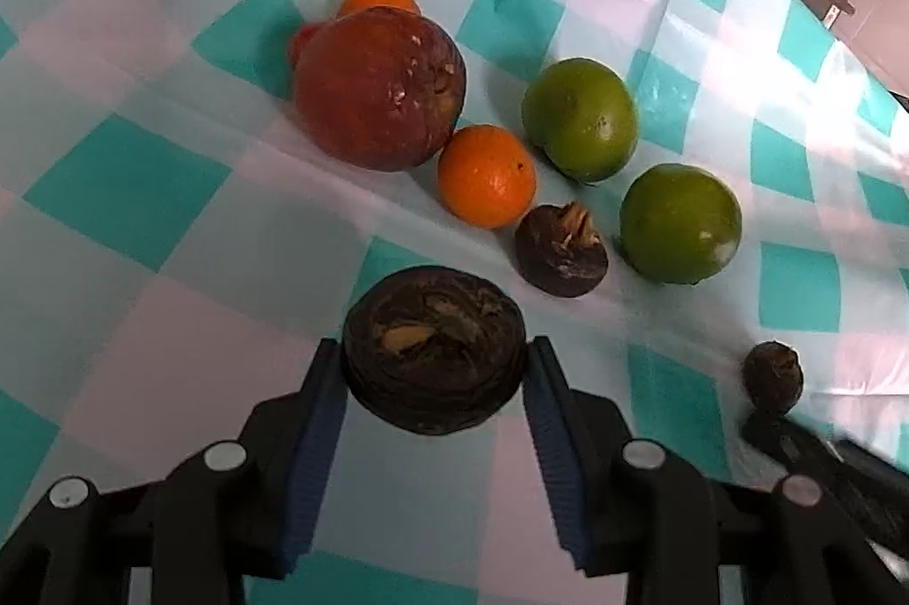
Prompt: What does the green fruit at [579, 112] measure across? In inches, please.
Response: ~2.5in

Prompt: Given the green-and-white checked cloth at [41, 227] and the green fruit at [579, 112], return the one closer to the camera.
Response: the green-and-white checked cloth

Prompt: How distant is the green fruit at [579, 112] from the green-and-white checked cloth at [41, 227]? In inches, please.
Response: ~9.2in

